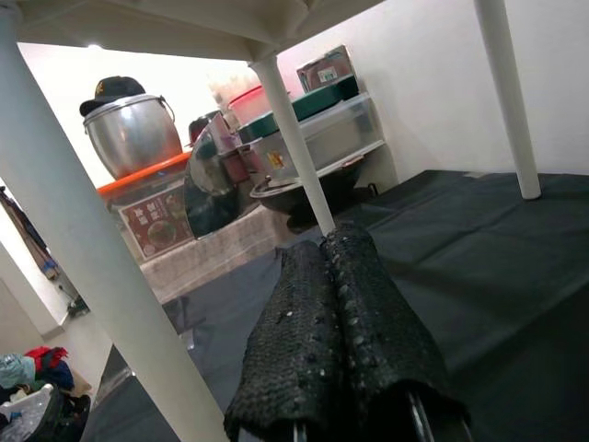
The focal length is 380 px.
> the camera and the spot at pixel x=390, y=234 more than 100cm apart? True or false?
False
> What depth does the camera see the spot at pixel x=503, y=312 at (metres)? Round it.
0.40
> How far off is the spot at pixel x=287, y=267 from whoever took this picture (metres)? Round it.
0.08
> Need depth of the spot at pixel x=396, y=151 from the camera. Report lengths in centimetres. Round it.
104
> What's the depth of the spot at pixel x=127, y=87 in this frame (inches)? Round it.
50
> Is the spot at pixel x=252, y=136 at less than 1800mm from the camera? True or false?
True
